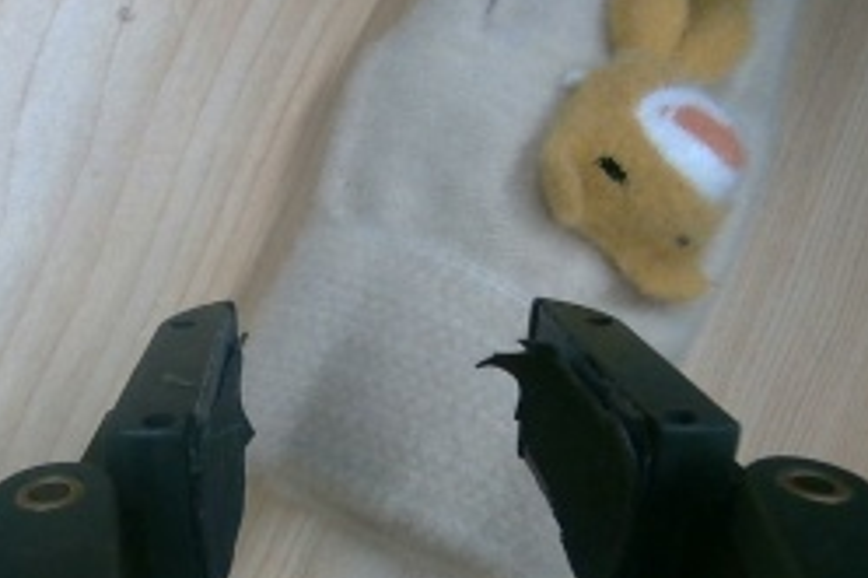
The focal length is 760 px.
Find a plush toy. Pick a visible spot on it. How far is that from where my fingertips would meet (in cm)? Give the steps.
Where the fingertips would meet: at (366, 345), depth: about 10.8 cm
Plush toy: at (645, 152), depth: about 13.7 cm
Forward = object depth - fingertip depth = 13.7 - 10.8 = 2.9 cm
Right of the fingertips: about 5.2 cm
Down from the fingertips: about -3.6 cm
Total distance = sqrt(forward^2 + right^2 + down^2) = sqrt(2.9^2 + 5.2^2 + (-3.6)^2) = 7.0 cm
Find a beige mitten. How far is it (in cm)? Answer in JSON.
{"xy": [428, 246], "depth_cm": 16.4}
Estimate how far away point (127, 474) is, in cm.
7.9
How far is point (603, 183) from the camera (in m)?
0.140
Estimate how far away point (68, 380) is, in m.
0.170
